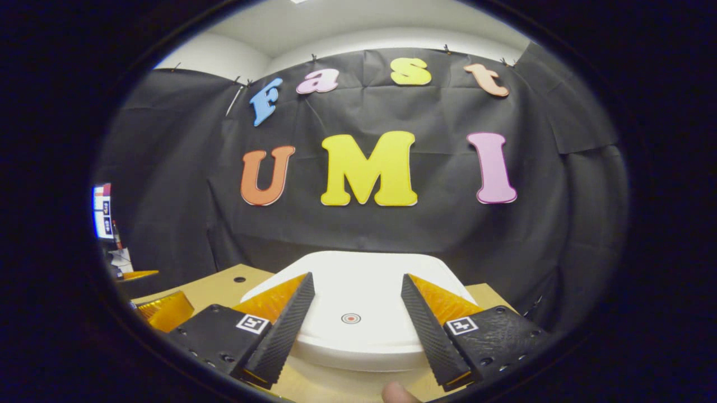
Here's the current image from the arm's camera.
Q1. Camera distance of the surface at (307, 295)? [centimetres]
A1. I'd estimate 12.7 centimetres.

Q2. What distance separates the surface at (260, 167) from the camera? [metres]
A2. 0.732 metres from the camera.

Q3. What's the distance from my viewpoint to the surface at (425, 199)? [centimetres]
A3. It's roughly 58.1 centimetres from the lens.

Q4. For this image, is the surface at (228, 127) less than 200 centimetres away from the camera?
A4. yes

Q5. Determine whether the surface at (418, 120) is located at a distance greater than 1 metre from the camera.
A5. no

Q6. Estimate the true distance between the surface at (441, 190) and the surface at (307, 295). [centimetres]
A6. Estimated: 56.1 centimetres.

